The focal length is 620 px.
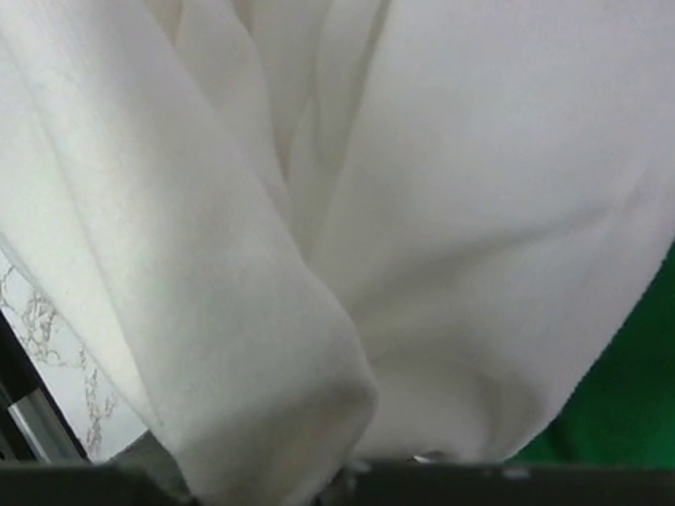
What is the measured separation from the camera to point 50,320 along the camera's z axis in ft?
1.043

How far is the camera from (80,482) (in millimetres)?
32

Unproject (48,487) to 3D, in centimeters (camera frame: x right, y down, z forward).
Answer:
(-1.6, 1.3, 3.2)

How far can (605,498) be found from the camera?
34 millimetres

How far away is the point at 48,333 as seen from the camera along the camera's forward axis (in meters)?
0.322

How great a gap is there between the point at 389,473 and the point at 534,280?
0.099 metres

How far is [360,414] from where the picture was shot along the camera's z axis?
3.25 inches

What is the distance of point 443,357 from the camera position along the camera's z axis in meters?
0.125

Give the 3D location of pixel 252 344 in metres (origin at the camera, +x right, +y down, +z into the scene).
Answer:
(-0.011, 0.012, 0.080)

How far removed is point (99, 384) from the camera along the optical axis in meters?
0.314

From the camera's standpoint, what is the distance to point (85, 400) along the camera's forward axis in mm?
324

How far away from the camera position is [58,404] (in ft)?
1.111

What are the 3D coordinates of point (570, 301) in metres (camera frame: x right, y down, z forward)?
(0.046, 0.010, 0.128)
